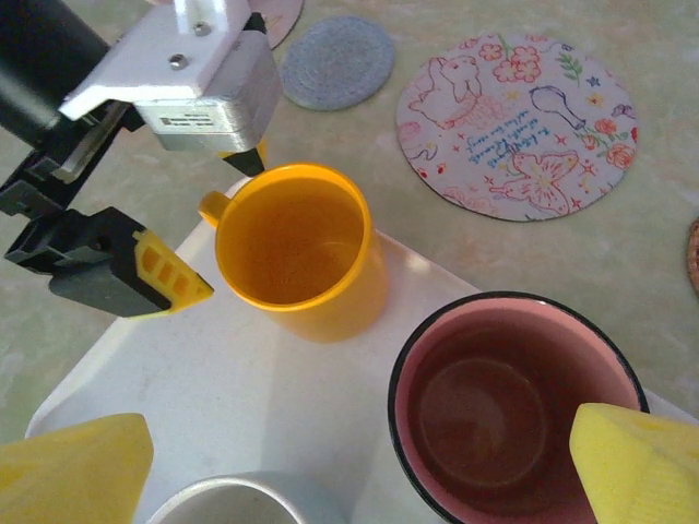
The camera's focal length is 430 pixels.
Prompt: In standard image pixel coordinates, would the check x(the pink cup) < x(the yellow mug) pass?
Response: no

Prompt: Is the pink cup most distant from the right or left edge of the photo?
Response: left

